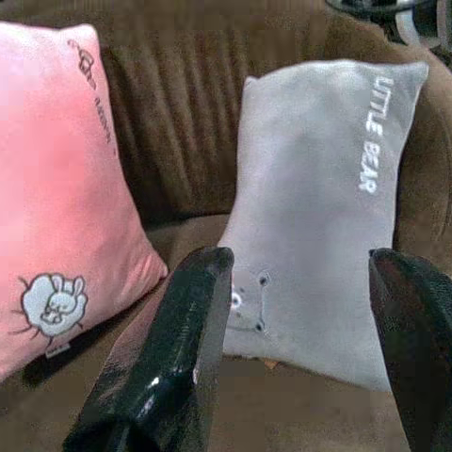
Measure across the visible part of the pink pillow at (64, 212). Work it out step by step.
Physical size ~ 38.7 cm
Endpoints: (64, 29), (64, 344)
Size in the image = 344 - 29 = 315 px
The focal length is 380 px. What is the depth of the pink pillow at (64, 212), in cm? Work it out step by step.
Depth = focal length * physical size / size in the image = 380 * 38.7 / 315 = 46.7 cm
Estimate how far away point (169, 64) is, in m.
0.585
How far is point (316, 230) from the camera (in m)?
0.448
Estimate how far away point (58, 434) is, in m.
0.437
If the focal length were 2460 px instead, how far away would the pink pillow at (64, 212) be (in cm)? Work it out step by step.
Depth = focal length * physical size / size in the image = 2460 * 38.7 / 315 = 302.2 cm
